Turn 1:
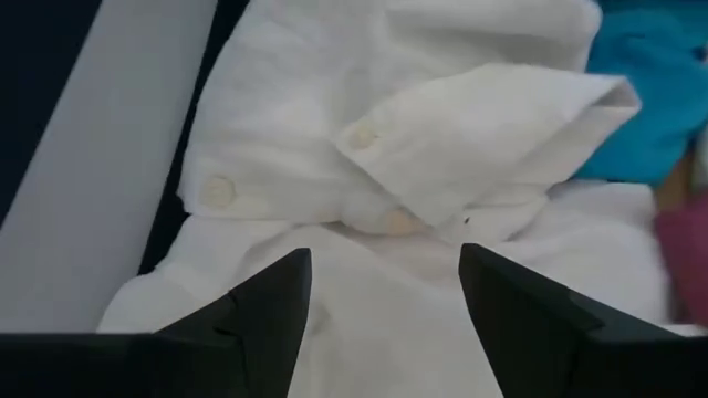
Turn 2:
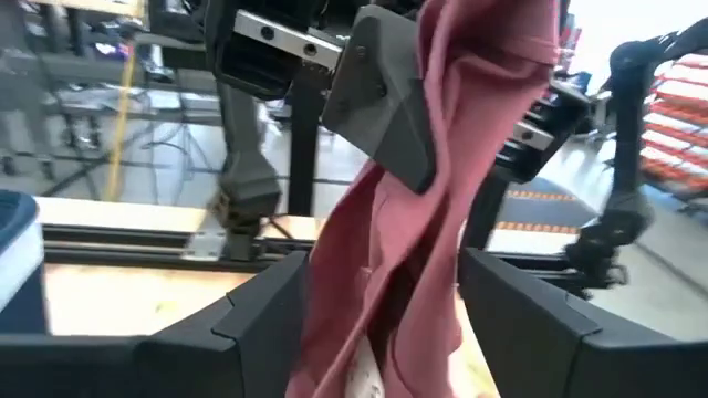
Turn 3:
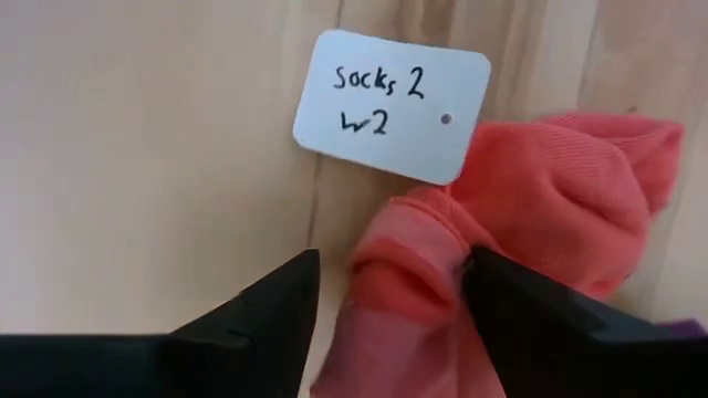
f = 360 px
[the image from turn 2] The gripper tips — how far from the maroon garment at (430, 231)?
2.1 cm, roughly.
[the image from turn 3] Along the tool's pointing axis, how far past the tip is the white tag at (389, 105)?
0.6 cm forward.
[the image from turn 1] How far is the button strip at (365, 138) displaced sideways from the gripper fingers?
Should be 0.7 cm to the left.
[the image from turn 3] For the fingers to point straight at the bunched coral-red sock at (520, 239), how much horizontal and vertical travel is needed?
Needs 3.4 cm to the right and 1.3 cm up to point at the bunched coral-red sock at (520, 239).
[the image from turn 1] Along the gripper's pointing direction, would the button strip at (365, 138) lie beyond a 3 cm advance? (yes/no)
yes
